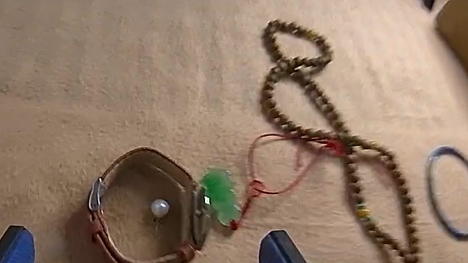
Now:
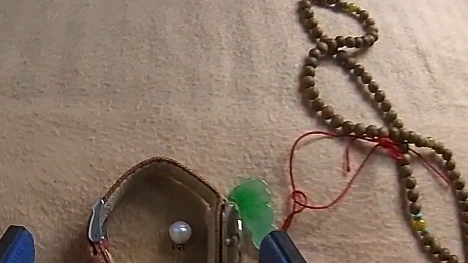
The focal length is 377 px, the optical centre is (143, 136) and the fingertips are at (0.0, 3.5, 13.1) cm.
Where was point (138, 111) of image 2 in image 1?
[127, 114]
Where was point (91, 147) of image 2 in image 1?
[89, 140]
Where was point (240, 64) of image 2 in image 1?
[211, 79]
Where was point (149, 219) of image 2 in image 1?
[135, 198]
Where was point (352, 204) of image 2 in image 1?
[302, 192]
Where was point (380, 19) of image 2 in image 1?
[336, 43]
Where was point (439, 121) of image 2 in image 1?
[385, 129]
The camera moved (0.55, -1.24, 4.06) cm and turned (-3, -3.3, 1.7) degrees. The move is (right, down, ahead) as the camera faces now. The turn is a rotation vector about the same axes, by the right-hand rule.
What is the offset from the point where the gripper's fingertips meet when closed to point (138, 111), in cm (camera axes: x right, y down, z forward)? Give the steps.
Match in image 1: (127, 114)
Lens distortion: small
Without the rotation = (127, 114) rotated by (3, 3.3, -1.7) degrees = (148, 94)
Disparity in y = 94 − 111 = -17 px
Pixels from centre = 94 − 136 = -42 px
Depth = (focal length × move down − pixels from centre × move ahead) ÷ disparity = (377 × (-1.24) − (-42) × 4.06) ÷ (-17) = (-467.48 − (-170.52)) ÷ (-17) = -296.96 ÷ (-17) = 17.5 cm
Right of the camera = (x − centre x) × depth ÷ focal length = (138 − 143) × 17.5 ÷ 377 = -0.2 cm
Down from the camera = (y − centre y) × depth ÷ focal length = (111 − 136) × 17.5 ÷ 377 = -1.2 cm
From the fingertips = (right, down, depth) − fingertips = (-0.2, -1.2, 17.5) − (0.0, 3.5, 13.1) = (-0.2, -4.7, 4.4) cm
Between the fingers? no
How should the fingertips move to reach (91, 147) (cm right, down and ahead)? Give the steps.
Match in image 1: (89, 140)
Lens distortion: small
Without the rotation = (89, 140) rotated by (3, 3.3, -1.7) degrees = (111, 122)
Disparity in y = 122 − 147 = -25 px
Pixels from centre = 122 − 136 = -14 px
Depth = (focal length × move down − pixels from centre × move ahead) ÷ disparity = (377 × (-1.24) − (-14) × 4.06) ÷ (-25) = (-467.48 − (-56.84)) ÷ (-25) = -410.64 ÷ (-25) = 16.4 cm
Right of the camera = (x − centre x) × depth ÷ focal length = (91 − 143) × 16.4 ÷ 377 = -2.3 cm
Down from the camera = (y − centre y) × depth ÷ focal length = (147 − 136) × 16.4 ÷ 377 = 0.5 cm
From the fingertips = (right, down, depth) − fingertips = (-2.3, 0.5, 16.4) − (0.0, 3.5, 13.1) = (-2.3, -3.0, 3.3) cm
Between the fingers? no
